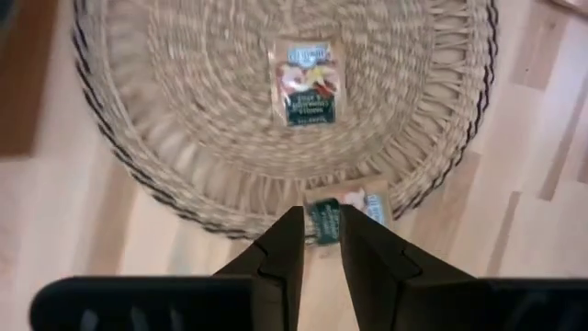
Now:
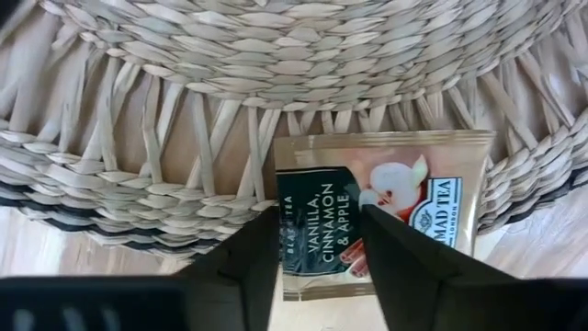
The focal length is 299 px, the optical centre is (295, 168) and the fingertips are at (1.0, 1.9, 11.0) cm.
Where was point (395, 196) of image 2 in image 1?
[356, 204]
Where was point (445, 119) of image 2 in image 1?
[369, 171]
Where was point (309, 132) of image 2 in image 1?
[318, 186]
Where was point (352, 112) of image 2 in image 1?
[332, 175]
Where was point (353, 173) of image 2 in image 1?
[337, 199]
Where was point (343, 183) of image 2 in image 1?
[333, 203]
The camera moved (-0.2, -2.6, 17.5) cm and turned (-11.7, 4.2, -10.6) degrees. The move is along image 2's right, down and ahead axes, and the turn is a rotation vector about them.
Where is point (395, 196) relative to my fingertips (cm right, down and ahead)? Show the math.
Match in image 1: (356, 204)
Lens distortion: small
Corrected for the turn = (356, 204) rotated by (11.7, -4.2, 10.6) degrees = (331, 151)
Shift in x = 331 - 395 = -64 px
Pixels from centre = 331 - 295 = 36 px
Depth = (focal length * move right - pixels from centre * move ahead) / shift = (299 * (-0.2) - 36 * 17.5) / (-64) = (-59.8 - 630) / (-64) = -689.8 / (-64) = 10.8 cm
Right of the camera = (x - centre x) * depth / focal length = (395 - 295) * 10.8 / 299 = 3.6 cm
Down from the camera = (y - centre y) * depth / focal length = (196 - 168) * 10.8 / 299 = 1.0 cm
Offset = (right, down, depth) - fingertips = (3.6, 1.0, 10.8) - (1.0, 1.9, 11.0) = (2.6, -0.9, -0.2) cm
Between the fingers? maybe
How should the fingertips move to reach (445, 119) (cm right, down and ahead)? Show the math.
Match in image 1: (369, 171)
Lens distortion: small
Corrected for the turn = (369, 171) rotated by (11.7, -4.2, 10.6) degrees = (351, 122)
Shift in x = 351 - 445 = -94 px
Pixels from centre = 351 - 295 = 56 px
Depth = (focal length * move right - pixels from centre * move ahead) / shift = (299 * (-0.2) - 56 * 17.5) / (-94) = (-59.8 - 980) / (-94) = -1039.8 / (-94) = 11.1 cm
Right of the camera = (x - centre x) * depth / focal length = (445 - 295) * 11.1 / 299 = 5.6 cm
Down from the camera = (y - centre y) * depth / focal length = (119 - 168) * 11.1 / 299 = -1.8 cm
Offset = (right, down, depth) - fingertips = (5.6, -1.8, 11.1) - (1.0, 1.9, 11.0) = (4.6, -3.7, 0.1) cm
Between the fingers? no
